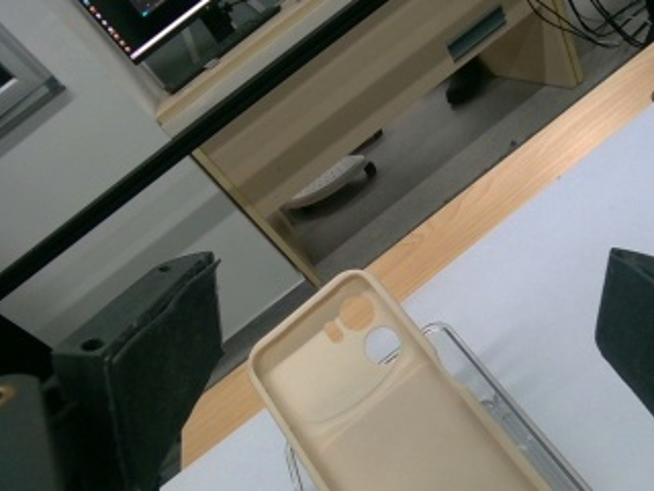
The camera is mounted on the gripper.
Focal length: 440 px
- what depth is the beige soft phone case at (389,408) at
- 20.8 centimetres
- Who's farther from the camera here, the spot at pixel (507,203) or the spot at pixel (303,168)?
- the spot at pixel (303,168)
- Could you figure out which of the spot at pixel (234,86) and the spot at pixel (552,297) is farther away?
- the spot at pixel (234,86)
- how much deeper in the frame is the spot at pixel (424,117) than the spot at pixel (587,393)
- 178.5 centimetres
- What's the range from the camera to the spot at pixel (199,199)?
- 130.0 centimetres
